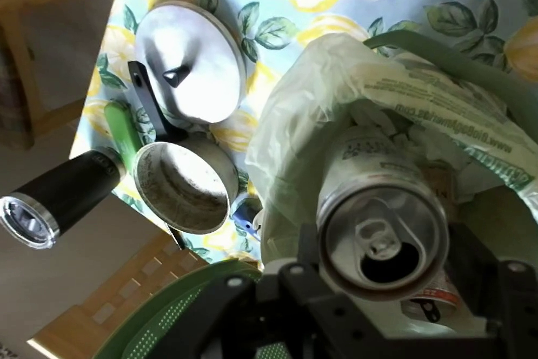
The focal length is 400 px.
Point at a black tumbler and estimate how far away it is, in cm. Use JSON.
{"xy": [61, 195], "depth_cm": 58.8}
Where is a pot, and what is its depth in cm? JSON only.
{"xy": [185, 187], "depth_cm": 67.6}
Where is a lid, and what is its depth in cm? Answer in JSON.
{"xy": [191, 65], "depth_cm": 51.3}
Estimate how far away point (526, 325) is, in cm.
9.0
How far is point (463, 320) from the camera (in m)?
0.356
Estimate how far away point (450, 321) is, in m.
0.351
